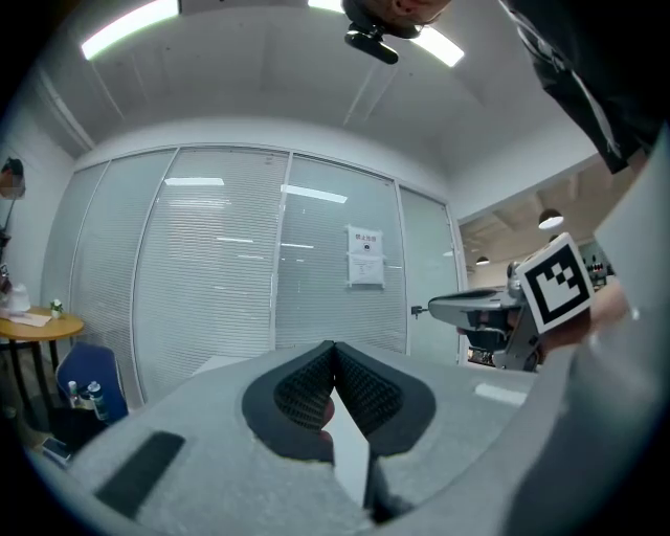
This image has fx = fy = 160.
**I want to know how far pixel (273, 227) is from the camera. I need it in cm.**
105.1 cm.

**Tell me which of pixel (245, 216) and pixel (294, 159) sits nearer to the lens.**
Pixel (245, 216).

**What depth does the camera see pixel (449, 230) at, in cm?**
176.1 cm.

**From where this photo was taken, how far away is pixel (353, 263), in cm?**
120.7 cm.

